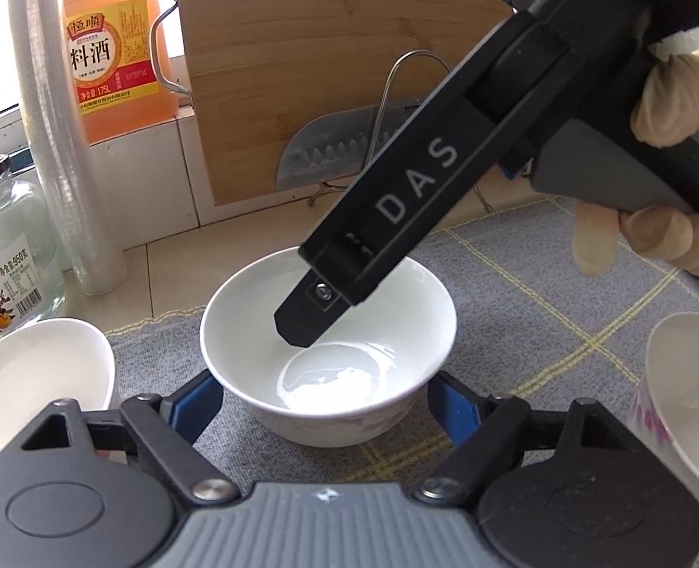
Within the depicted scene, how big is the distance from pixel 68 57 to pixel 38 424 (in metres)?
0.26

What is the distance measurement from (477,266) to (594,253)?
17.4 cm

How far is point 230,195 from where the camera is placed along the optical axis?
0.842 feet

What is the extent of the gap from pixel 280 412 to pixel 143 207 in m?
0.28

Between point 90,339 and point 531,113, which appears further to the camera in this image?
point 90,339

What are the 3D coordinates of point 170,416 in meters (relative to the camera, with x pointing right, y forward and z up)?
(-0.052, 0.099, -0.039)

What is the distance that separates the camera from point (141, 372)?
0.656ft

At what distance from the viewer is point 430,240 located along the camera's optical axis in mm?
309

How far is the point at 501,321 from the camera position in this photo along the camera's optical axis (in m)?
0.23

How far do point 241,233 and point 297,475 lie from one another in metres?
0.24

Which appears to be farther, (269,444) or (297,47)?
(297,47)

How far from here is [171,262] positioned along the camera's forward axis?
0.30m

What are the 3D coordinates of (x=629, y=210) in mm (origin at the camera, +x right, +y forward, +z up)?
(85, 93, 22)

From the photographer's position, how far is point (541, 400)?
0.18m

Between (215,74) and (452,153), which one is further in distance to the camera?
(215,74)

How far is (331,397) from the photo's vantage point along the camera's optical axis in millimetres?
171

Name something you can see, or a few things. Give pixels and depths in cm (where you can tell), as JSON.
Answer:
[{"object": "grey checked mat", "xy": [540, 309], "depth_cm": 23.8}, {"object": "white bowl", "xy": [329, 345]}, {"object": "cooking wine jug", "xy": [116, 38], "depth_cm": 23.2}]

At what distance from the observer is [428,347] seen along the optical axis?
16.6 cm
